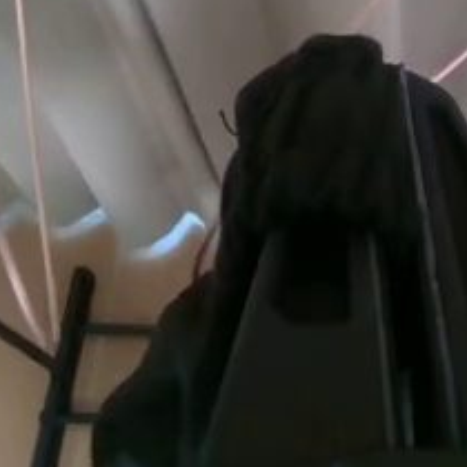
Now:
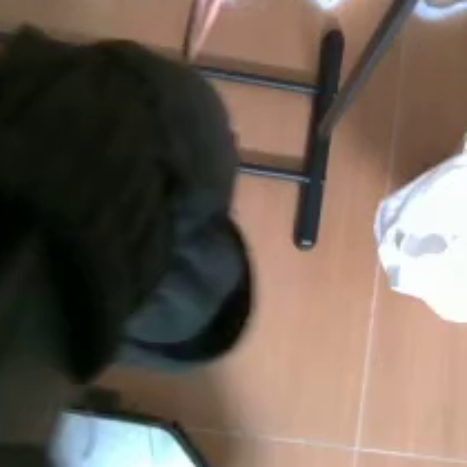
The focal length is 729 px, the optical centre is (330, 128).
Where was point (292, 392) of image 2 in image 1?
out of view
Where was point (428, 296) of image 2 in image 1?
out of view
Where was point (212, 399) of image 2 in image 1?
out of view
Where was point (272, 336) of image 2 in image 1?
out of view
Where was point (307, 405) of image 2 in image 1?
out of view
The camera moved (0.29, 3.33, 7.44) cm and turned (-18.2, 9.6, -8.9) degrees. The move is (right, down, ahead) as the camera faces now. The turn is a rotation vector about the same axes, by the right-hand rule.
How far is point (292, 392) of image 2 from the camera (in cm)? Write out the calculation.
In image 1: out of view, so can't triangulate
Estimated depth ≈ 126.2 cm
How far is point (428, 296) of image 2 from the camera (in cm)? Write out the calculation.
In image 1: out of view, so can't triangulate
Estimated depth ≈ 100.1 cm
